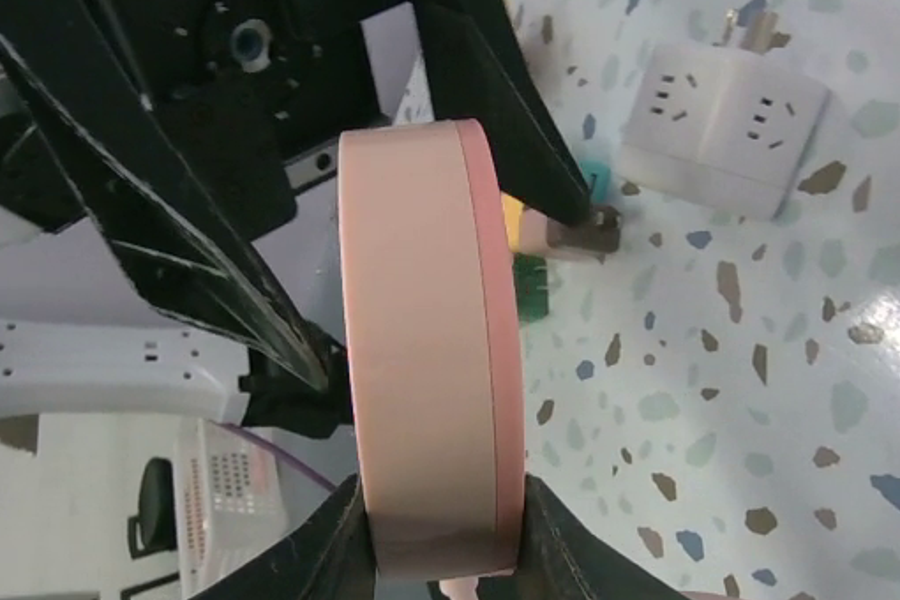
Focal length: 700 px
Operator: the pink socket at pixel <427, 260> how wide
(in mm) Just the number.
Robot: 27
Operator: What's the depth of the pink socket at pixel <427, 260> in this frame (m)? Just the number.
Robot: 0.112
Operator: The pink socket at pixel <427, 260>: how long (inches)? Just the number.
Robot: 3.3
